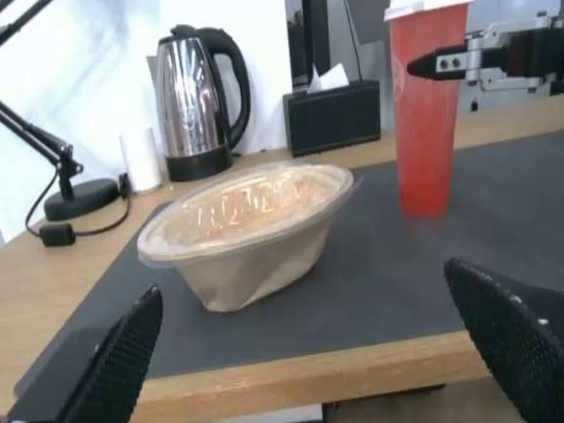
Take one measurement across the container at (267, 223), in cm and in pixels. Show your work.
Real size: about 16.4 cm
Edge pixels: (177, 269), (353, 181)
Apparent size = sqrt((353 - 177)^2 + (269 - 181)^2) = 197 px
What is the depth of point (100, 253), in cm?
51.1
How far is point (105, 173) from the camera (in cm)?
90.7
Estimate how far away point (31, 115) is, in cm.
86.6
